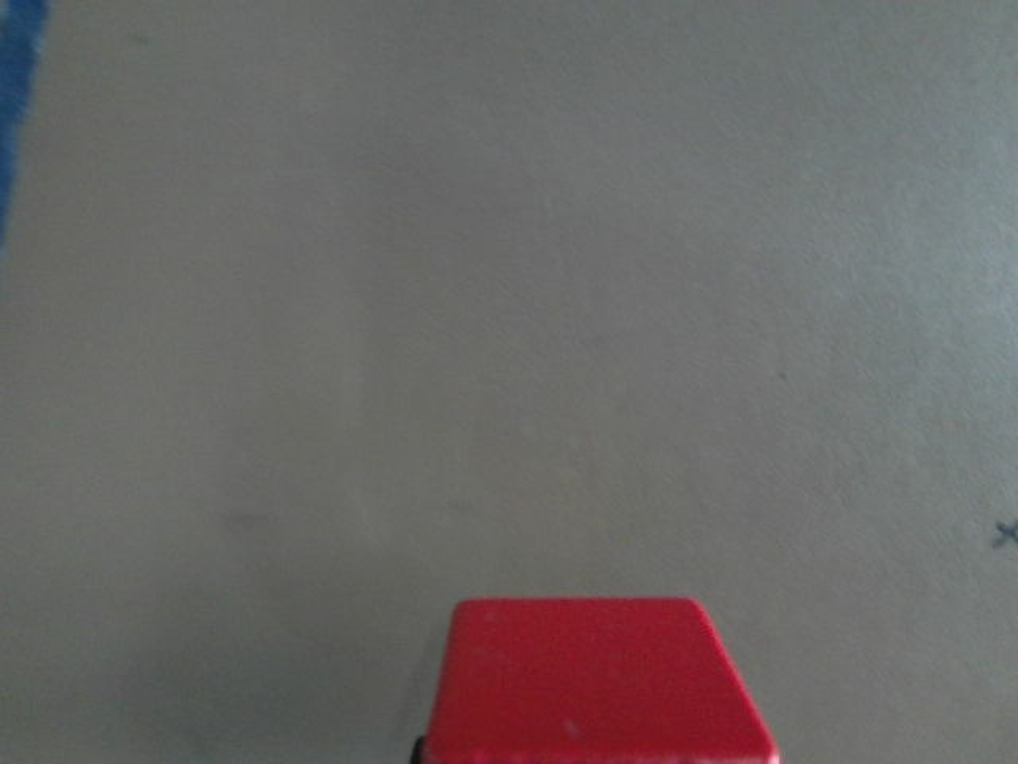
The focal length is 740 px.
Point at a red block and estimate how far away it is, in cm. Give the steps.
Location: (549, 680)
Edges: (439, 681), (740, 681)
Apparent size = 740 - 439 = 301 px
Real size ~ 4.2 cm
Distance = focal length * real size / apparent size = 740 * 4.2 / 301 = 10.3 cm
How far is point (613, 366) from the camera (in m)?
0.169
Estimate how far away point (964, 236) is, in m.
0.166
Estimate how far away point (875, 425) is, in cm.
17.1
